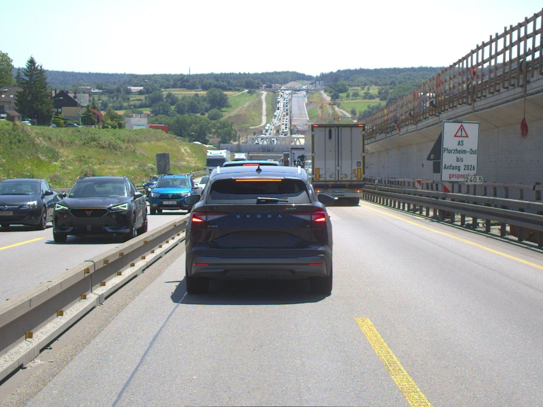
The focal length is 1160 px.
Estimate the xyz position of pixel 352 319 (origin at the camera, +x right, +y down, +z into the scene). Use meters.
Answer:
(0.84, 1.19, 12.04)

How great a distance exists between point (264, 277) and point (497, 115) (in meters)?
33.9

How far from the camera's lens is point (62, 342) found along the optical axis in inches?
412

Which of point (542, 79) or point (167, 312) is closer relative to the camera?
point (167, 312)

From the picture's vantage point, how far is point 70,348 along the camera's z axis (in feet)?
33.7

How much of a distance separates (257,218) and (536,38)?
25080mm

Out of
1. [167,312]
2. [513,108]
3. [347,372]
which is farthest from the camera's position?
[513,108]

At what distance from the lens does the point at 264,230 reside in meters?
13.4

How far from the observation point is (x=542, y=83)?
36.1 m

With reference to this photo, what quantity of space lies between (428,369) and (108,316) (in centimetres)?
440

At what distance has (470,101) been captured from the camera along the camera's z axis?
164 ft

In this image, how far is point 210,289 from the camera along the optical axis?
46.1 ft

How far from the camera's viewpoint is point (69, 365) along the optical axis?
926cm

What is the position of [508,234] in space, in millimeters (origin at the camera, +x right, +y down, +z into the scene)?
(5750, 742, 28211)

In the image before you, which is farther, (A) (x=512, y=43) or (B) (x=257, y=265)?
(A) (x=512, y=43)

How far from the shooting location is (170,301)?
13861 millimetres

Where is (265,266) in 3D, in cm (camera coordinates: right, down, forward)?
(-7, 71, 1335)

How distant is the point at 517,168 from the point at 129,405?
3934 cm

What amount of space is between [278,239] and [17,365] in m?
5.19

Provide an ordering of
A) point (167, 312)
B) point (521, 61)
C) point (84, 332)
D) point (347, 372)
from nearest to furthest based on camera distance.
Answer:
point (347, 372), point (84, 332), point (167, 312), point (521, 61)

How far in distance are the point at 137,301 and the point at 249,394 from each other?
19.4 feet

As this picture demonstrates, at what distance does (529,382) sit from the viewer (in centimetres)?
859
